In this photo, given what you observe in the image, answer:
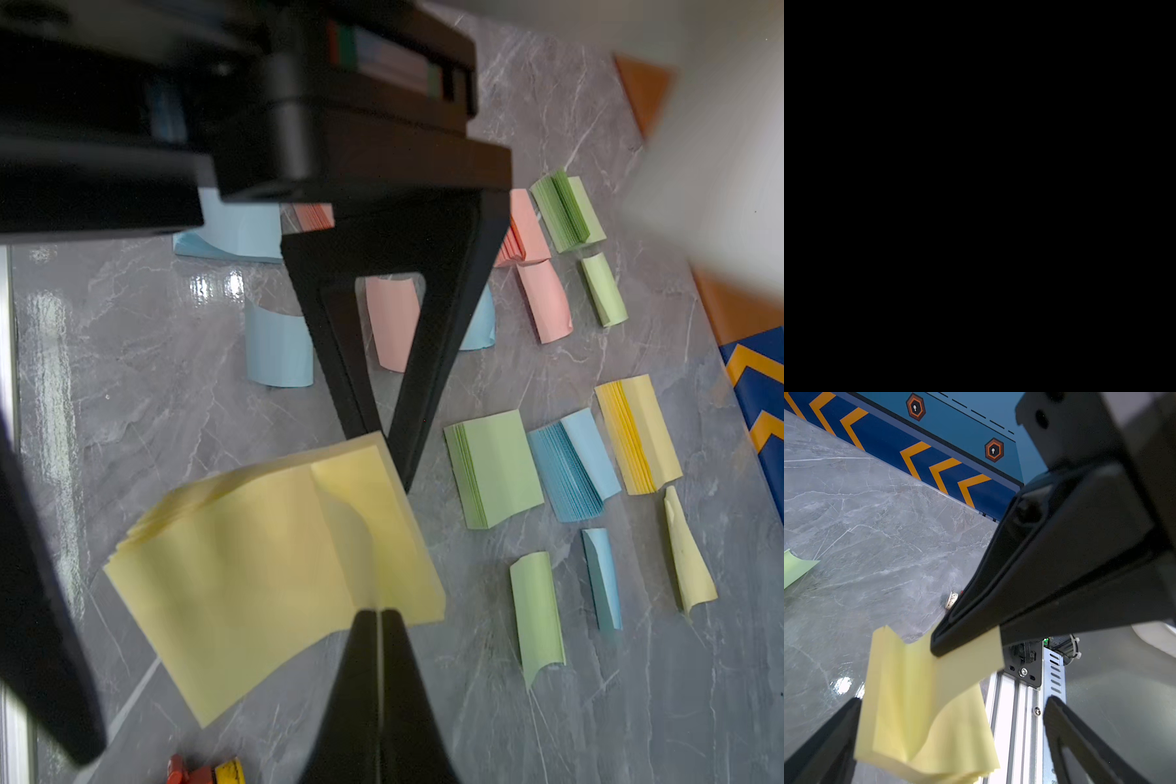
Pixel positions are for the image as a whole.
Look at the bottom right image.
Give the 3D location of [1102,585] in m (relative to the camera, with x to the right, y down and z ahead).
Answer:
(0.035, -0.001, 0.067)

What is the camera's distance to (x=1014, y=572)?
6.9 cm

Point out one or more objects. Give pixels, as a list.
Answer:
- block [921,714]

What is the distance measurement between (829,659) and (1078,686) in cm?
37.6

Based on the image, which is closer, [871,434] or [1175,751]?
[1175,751]

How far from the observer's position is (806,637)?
0.809 ft

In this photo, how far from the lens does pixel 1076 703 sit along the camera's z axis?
0.37 metres

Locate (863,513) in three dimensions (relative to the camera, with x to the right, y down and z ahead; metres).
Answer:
(-0.218, -0.130, 0.385)

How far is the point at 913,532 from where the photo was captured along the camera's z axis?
415 mm

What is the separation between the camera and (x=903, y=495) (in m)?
0.46

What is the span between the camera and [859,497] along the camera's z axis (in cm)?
40.2

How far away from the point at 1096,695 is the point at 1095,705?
1.8 cm

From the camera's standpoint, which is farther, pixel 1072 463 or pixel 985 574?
pixel 985 574

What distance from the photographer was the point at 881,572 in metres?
0.34

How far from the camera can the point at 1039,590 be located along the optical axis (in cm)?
7.0

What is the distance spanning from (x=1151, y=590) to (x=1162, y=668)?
0.57 meters

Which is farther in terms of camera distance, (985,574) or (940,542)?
(940,542)

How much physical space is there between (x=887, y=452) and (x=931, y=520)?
0.870 ft
